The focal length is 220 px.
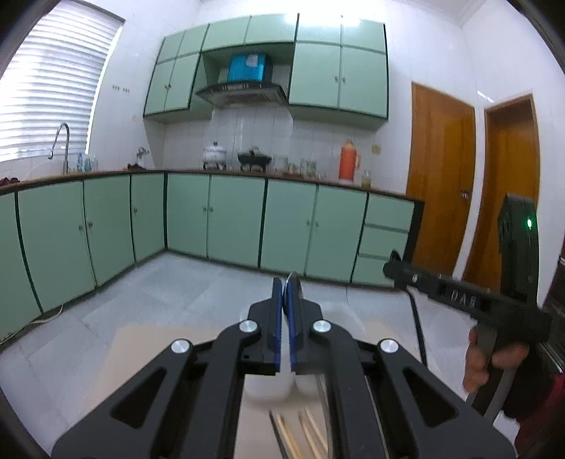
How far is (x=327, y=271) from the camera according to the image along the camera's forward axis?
162.7 centimetres

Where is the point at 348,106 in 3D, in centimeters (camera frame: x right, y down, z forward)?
(48.1, -94.0, 138.7)

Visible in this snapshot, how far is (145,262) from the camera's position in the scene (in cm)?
159.4

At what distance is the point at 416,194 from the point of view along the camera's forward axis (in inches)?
72.88

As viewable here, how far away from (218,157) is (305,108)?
0.865 metres

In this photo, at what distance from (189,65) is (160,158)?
1153 millimetres

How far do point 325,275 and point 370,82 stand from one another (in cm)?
157.6

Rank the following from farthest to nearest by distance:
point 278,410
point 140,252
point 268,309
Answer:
point 140,252, point 278,410, point 268,309

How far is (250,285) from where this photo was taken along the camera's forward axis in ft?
5.023

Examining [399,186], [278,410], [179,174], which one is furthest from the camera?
[399,186]

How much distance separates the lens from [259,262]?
1.713m

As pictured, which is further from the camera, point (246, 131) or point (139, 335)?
point (246, 131)

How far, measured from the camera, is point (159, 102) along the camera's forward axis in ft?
5.343

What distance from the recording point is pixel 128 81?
1300 millimetres

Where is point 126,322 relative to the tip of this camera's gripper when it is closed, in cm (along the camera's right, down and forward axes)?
(-85.9, 45.9, 74.3)

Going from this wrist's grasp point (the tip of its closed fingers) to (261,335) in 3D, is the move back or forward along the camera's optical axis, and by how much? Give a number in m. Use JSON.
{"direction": "back", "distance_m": 0.053}

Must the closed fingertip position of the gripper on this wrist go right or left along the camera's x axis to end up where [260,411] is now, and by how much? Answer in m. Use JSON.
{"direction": "left", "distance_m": 0.031}

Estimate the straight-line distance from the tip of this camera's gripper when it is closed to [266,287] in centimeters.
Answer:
146.5

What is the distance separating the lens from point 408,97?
5.308 feet

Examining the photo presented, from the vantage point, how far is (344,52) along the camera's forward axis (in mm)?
1251

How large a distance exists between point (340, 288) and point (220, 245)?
3.383 ft

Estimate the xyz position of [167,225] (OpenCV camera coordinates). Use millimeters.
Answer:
(-1070, -60, 1800)

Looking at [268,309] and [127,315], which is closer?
[268,309]

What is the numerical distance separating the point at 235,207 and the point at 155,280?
2.746 ft

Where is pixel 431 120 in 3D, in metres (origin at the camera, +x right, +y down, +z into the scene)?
(1.509, -1.135, 1.620)

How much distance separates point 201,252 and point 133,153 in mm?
1281

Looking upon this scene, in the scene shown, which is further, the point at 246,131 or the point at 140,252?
the point at 246,131
